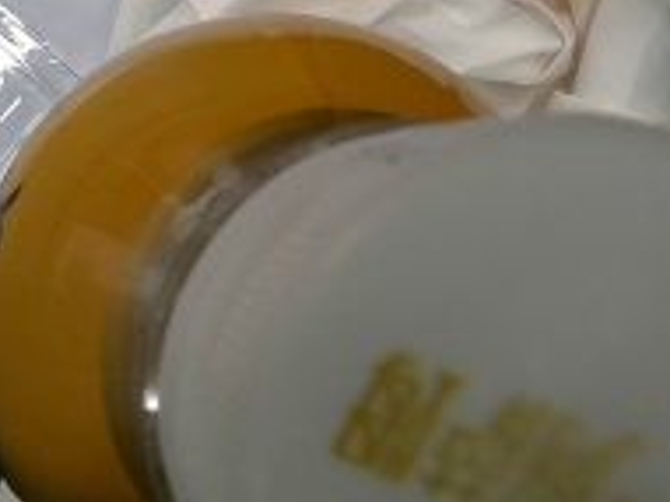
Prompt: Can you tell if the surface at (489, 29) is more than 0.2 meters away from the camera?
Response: Yes

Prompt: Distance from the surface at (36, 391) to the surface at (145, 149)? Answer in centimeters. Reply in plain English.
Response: As the crow flies, the surface at (145, 149) to the surface at (36, 391) is 2.9 centimeters.

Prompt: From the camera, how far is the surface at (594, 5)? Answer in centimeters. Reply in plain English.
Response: The distance from the camera to the surface at (594, 5) is 31.8 centimeters.

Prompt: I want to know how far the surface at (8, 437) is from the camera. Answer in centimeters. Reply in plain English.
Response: The surface at (8, 437) appears at a camera distance of 8.1 centimeters.

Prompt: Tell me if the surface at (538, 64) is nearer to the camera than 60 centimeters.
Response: Yes

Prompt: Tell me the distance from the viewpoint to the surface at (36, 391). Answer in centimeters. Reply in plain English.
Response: The distance from the camera to the surface at (36, 391) is 7.9 centimeters.

